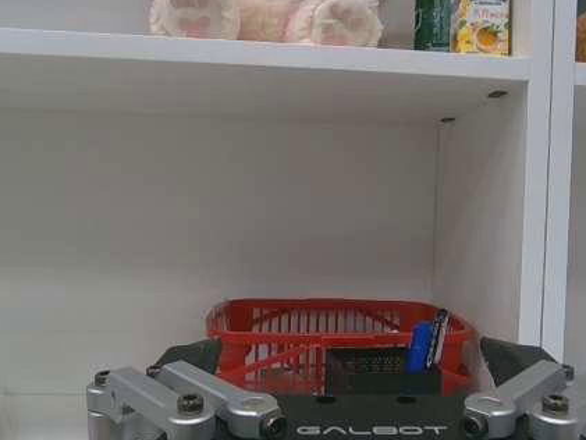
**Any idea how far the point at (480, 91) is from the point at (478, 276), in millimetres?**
Estimated: 174 millimetres.

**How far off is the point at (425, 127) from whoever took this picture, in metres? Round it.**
Close to 0.65 metres.

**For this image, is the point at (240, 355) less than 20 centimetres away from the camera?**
No

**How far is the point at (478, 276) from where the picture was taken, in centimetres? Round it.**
Around 51 centimetres.

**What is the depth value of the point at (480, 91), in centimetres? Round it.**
Estimated at 46 centimetres.

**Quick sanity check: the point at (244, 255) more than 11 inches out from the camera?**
Yes

